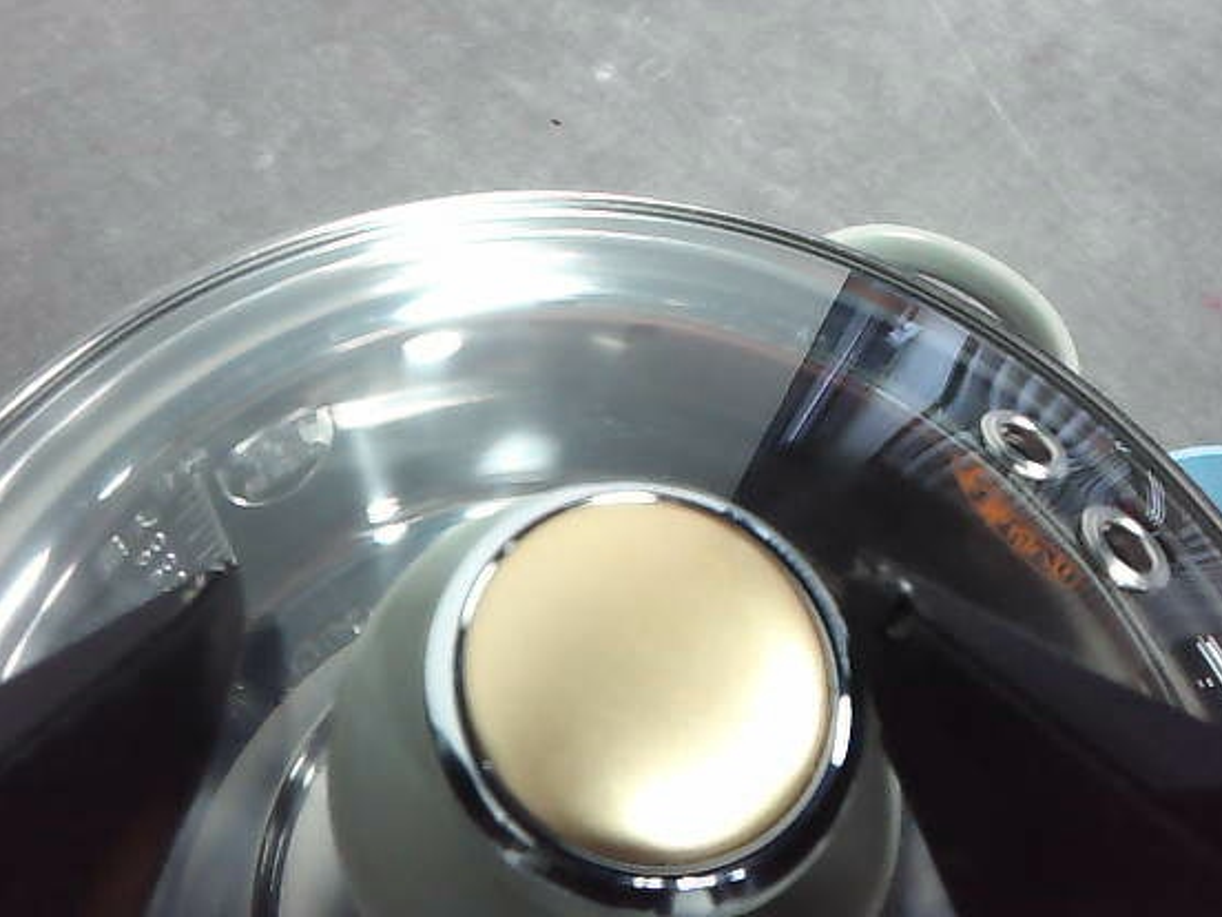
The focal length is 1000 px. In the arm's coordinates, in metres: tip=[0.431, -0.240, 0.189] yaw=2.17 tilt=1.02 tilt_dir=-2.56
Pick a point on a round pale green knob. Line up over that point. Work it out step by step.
Round pale green knob: at (645, 681)
Spot straight below the gripper: (545, 589)
Offset right in the picture ≈ 0.010 m
Offset up in the picture ≈ -0.020 m
Picture right, in the arm's axes = (cos(yaw), sin(yaw)) = (cos(2.17), sin(2.17)) = (-0.564, 0.826)
Picture up, in the arm's axes = (-sin(yaw), cos(yaw)) = (-0.826, -0.564)
Move = offset right × picture right + offset up × picture up = 0.010 × (-0.564, 0.826) + (-0.020) × (-0.826, -0.564) = (0.011, 0.020) m
Goal = tip + move = (0.431, -0.240) + (0.011, 0.020) = (0.442, -0.220) m
Distance to move = √(0.011² + 0.020²) = 0.023 m
Lined up already (within 0.02 m)? 0.023 ≥ 0.02, so no
